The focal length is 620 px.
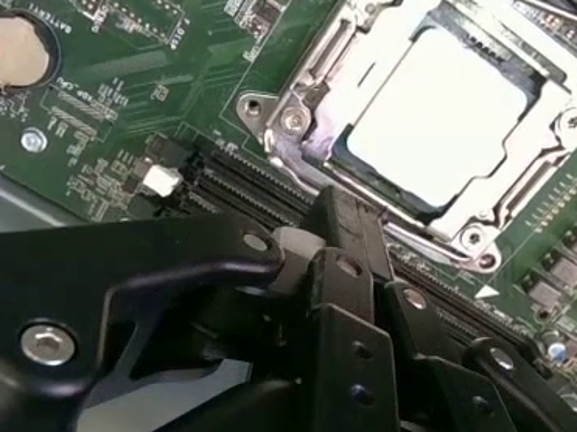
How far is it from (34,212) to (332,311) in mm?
137

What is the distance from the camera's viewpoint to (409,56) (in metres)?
0.178

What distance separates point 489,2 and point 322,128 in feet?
0.193

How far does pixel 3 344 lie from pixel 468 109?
151 mm

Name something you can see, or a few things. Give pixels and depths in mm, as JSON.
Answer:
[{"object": "round coin battery", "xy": [14, 50], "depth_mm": 182}, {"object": "cpu", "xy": [445, 118], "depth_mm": 185}]

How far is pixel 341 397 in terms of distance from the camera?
79mm

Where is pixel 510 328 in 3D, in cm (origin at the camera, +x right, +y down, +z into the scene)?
(8.1, 4.1, 22.1)

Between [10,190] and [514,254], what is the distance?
170mm

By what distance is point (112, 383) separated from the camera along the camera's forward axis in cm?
9.3

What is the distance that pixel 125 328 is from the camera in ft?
0.301

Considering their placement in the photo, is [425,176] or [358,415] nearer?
[358,415]

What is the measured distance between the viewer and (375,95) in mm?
183

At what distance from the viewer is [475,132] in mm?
187

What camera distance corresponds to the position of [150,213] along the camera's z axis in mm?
189

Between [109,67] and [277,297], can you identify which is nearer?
[277,297]

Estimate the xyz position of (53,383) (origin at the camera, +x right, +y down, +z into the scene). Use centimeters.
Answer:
(-2.6, 1.8, 6.6)

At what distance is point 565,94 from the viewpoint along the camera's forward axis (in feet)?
0.598
